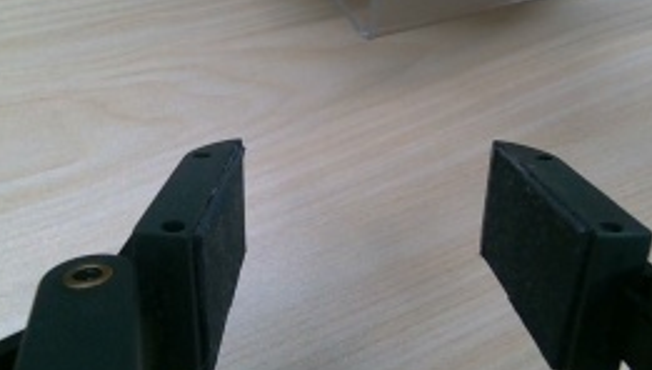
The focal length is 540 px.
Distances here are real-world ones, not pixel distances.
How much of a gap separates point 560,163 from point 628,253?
0.084 feet

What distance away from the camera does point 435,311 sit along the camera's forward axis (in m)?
0.15

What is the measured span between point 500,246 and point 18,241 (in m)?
0.12

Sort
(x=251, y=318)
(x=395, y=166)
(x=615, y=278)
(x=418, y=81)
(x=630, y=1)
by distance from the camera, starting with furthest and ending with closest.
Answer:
(x=630, y=1) → (x=418, y=81) → (x=395, y=166) → (x=251, y=318) → (x=615, y=278)

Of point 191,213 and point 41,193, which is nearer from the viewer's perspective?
point 191,213

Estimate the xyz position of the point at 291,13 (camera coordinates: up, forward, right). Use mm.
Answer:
(67, 212, -14)

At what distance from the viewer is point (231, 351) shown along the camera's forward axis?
13.7 centimetres

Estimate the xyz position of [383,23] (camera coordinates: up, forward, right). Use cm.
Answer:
(6.0, 20.3, 2.2)

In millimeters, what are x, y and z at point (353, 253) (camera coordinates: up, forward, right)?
(-20, 156, 8)

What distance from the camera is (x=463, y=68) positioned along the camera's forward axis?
0.20m

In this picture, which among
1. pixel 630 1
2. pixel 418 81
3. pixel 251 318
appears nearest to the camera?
pixel 251 318

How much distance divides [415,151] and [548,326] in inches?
3.92

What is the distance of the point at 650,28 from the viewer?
0.23 meters

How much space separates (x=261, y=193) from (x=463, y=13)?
0.386 ft

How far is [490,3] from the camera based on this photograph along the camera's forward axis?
0.22 m

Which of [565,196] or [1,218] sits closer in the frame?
[565,196]

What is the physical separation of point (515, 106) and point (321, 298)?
0.342ft

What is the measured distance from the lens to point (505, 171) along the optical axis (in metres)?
0.10

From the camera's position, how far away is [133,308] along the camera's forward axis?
6.6cm

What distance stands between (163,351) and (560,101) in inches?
6.83

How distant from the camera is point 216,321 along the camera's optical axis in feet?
0.28

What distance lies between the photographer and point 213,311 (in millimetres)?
83

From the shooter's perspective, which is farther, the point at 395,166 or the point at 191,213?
the point at 395,166
